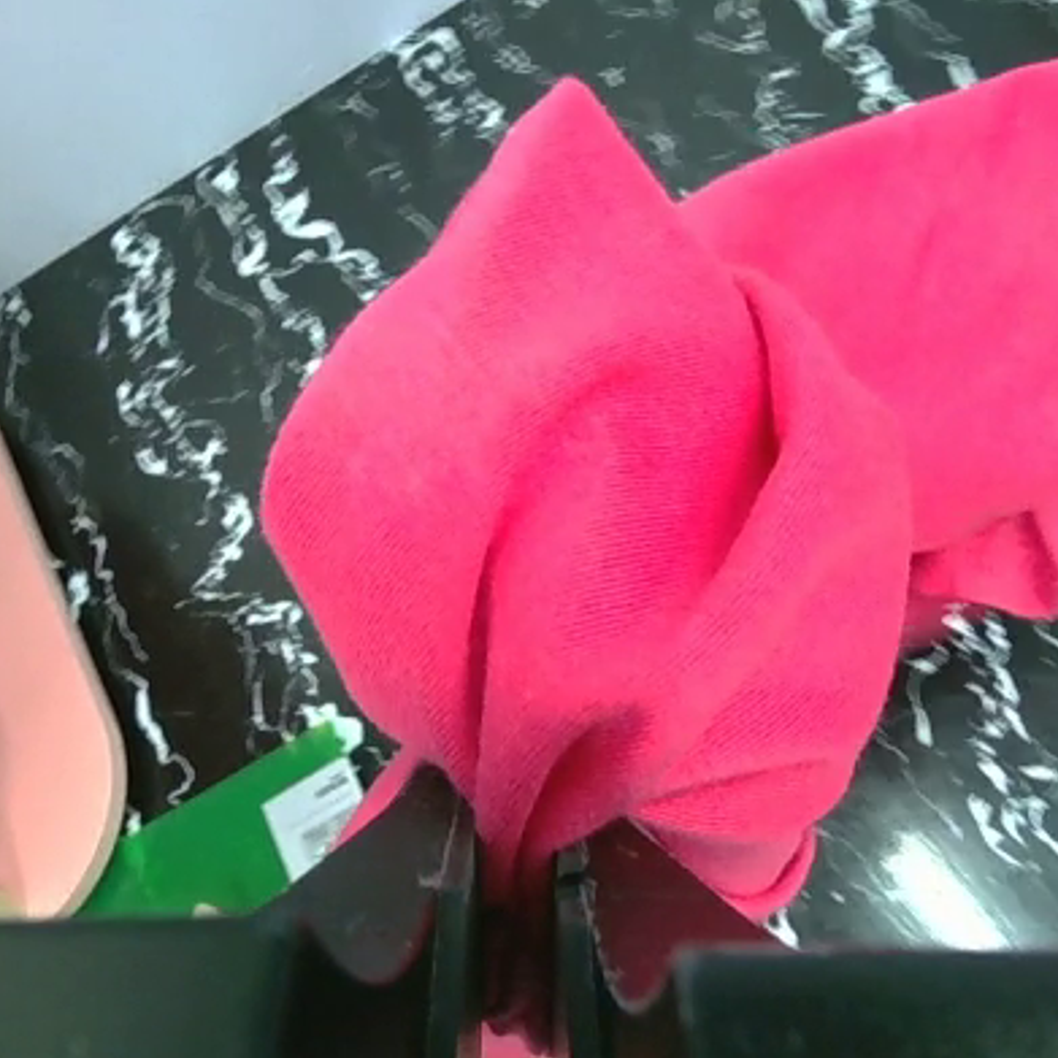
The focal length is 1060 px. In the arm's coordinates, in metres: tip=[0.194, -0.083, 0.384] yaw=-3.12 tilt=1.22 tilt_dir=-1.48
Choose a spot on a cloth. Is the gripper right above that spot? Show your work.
Cloth: at (629, 488)
Where the gripper would land: (520, 750)
Error right in the picture ≈ 0.020 m
Error up in the picture ≈ 0.018 m
Picture right, in the arm's axes = (cos(yaw), sin(yaw)) = (cos(-3.12), sin(-3.12)) = (-1.000, -0.022)
Picture up, in the arm's axes = (-sin(yaw), cos(yaw)) = (0.022, -1.000)
Move = error right × picture right + error up × picture up = 0.020 × (-1.000, -0.022) + 0.018 × (0.022, -1.000) = (-0.020, -0.018) m
New position = tip + move = (0.194, -0.083) + (-0.020, -0.018) = (0.174, -0.101) m
Distance to move = √((-0.020)² + (-0.018)²) = 0.027 m
Lined up (within 0.02 m)? 0.027 ≥ 0.02, so no
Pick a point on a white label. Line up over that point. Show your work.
White label: at (309, 813)
Where the gripper would land: (520, 750)
Error right in the picture ≈ -0.187 m
Error up in the picture ≈ 0.056 m (measured parallel to the ground, though from here the point appears below the landing spot)
Picture right, in the arm's axes = (cos(yaw), sin(yaw)) = (cos(-3.12), sin(-3.12)) = (-1.000, -0.022)
Picture up, in the arm's axes = (-sin(yaw), cos(yaw)) = (0.022, -1.000)
Move = error right × picture right + error up × picture up = -0.187 × (-1.000, -0.022) + 0.056 × (0.022, -1.000) = (0.188, -0.052) m
New position = tip + move = (0.194, -0.083) + (0.188, -0.052) = (0.382, -0.135) m
Distance to move = √(0.188² + (-0.052)²) = 0.195 m
Lined up before the move (within 0.02 m)? 0.195 ≥ 0.02, so no
